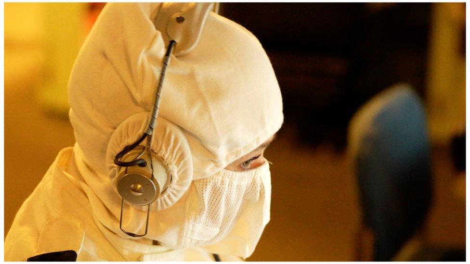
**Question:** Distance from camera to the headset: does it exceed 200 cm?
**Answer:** No.

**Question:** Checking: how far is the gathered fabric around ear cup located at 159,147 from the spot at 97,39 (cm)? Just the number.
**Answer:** 12.0

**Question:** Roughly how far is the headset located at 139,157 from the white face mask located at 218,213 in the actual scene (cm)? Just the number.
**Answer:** 12.9

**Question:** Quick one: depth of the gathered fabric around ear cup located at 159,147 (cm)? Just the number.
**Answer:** 81.8

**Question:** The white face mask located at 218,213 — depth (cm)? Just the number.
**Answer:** 89.6

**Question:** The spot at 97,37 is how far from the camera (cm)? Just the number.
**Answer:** 83.3

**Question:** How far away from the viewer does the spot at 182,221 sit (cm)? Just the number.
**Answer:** 88.2

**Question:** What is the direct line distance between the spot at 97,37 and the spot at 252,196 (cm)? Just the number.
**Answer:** 23.4

